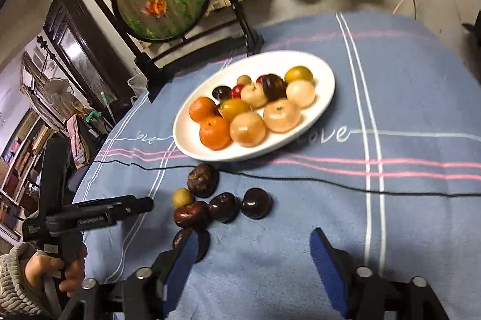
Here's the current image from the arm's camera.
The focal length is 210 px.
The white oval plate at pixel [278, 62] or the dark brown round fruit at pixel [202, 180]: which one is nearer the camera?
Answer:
It looks like the dark brown round fruit is nearer.
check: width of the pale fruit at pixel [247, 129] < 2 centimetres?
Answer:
no
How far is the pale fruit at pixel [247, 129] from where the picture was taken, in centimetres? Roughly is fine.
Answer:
24 centimetres, roughly.
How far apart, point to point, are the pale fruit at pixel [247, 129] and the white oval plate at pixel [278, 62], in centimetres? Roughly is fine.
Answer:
Estimated: 18 centimetres.
